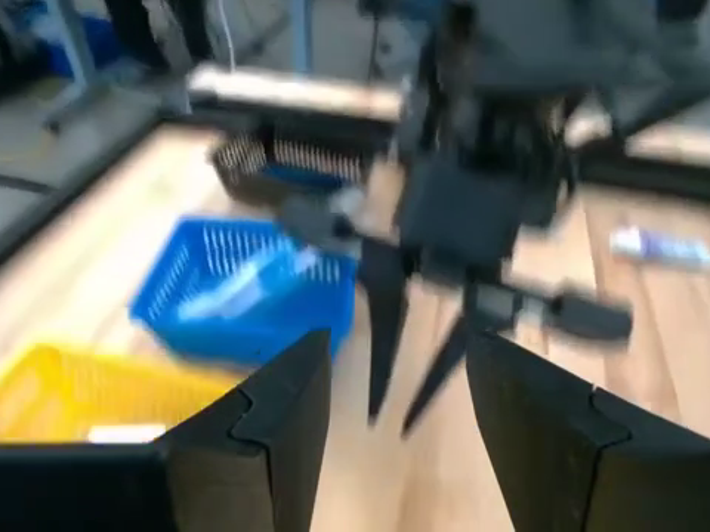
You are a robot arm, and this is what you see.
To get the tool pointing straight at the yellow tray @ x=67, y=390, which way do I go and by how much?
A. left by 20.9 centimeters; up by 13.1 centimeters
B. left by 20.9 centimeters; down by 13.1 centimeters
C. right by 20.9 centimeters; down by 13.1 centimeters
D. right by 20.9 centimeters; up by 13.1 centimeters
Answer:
B.
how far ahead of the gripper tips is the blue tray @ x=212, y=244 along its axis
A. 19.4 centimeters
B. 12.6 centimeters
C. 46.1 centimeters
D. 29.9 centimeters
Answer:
D.
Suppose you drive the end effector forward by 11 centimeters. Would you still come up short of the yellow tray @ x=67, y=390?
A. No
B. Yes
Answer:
B.
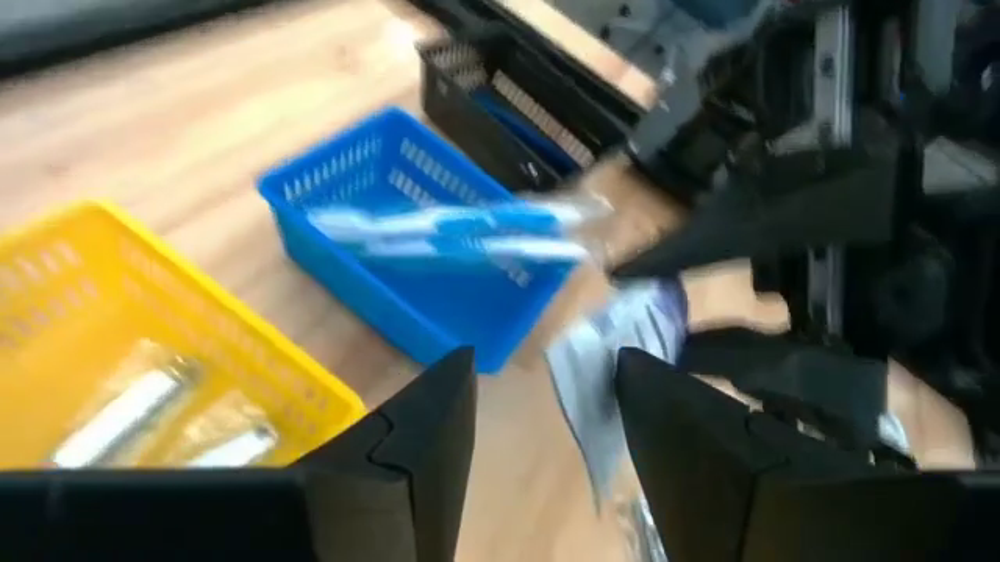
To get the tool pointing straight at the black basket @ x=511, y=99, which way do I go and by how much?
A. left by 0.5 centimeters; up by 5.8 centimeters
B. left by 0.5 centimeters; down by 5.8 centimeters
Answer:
A.
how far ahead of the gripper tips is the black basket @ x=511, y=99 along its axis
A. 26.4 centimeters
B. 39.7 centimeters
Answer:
B.
